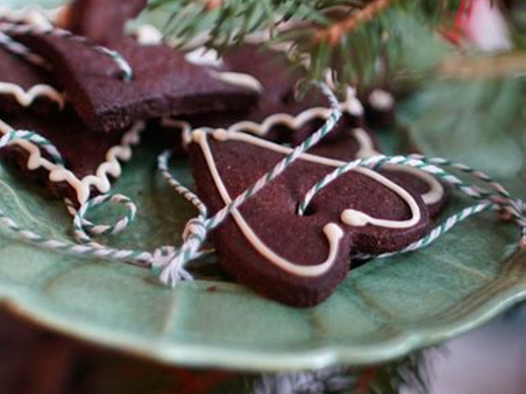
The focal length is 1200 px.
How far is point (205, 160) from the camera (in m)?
0.346
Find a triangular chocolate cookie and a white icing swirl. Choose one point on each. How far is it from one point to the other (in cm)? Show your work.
Triangular chocolate cookie: at (146, 82), depth ≈ 36.5 cm
White icing swirl: at (330, 229), depth ≈ 31.2 cm
Gap across the image ≈ 6.5 cm
Depth gap = 36.5 - 31.2 = 5.3 cm
Distance = √(gap across the image² + depth gap²) = √(6.5² + 5.3²) = 8.4 cm
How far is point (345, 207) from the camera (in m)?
0.326
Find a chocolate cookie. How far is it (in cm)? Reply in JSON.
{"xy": [295, 236], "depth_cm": 31.3}
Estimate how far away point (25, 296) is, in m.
0.278
